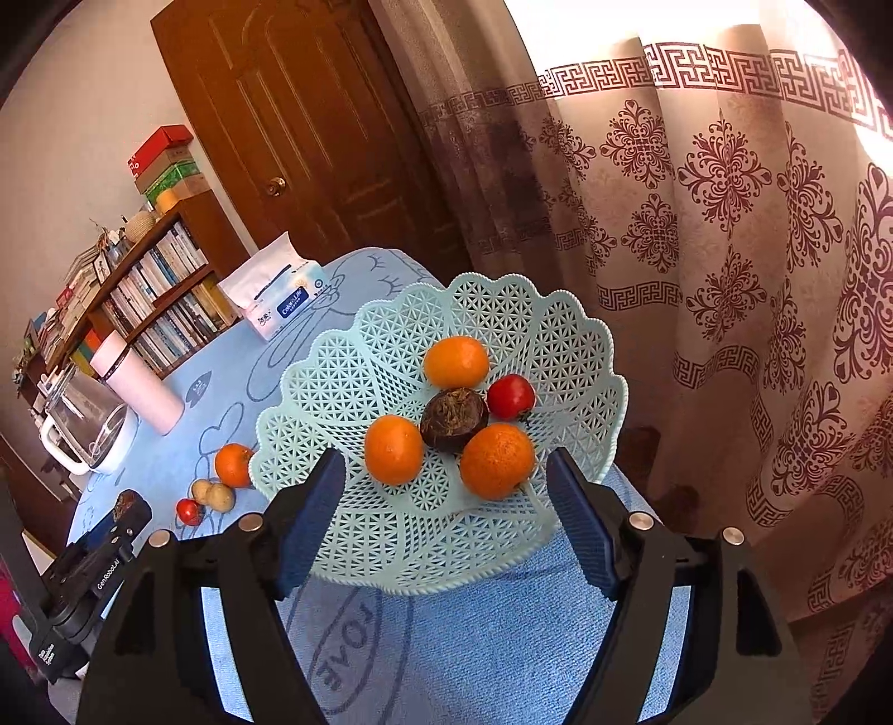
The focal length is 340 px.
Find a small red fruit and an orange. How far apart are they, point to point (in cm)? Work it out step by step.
Small red fruit: pixel (509, 396), depth: about 19.6 cm
Orange: pixel (497, 462), depth: about 15.4 cm
Offset across the image: about 3.0 cm
Depth offset = 19.6 - 15.4 = 4.2 cm
Distance = sqrt(offset across the image^2 + depth offset^2) = sqrt(3.0^2 + 4.2^2) = 5.2 cm
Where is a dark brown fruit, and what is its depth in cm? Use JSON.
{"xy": [454, 414], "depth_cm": 19.3}
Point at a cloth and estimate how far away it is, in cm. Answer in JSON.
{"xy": [503, 648], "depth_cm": 11.1}
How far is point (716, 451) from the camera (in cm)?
46.4
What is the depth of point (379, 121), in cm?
97.8
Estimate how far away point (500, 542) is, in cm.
13.3
